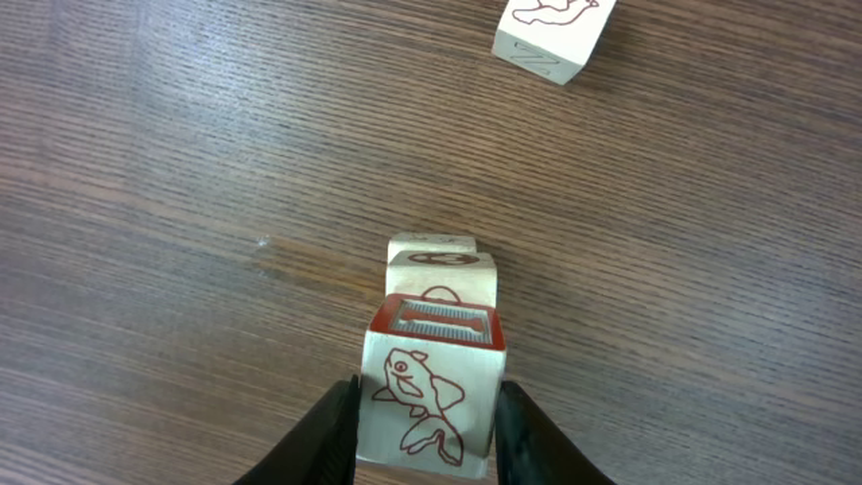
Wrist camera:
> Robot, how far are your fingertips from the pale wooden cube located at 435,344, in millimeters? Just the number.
15
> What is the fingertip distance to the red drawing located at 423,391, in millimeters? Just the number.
6
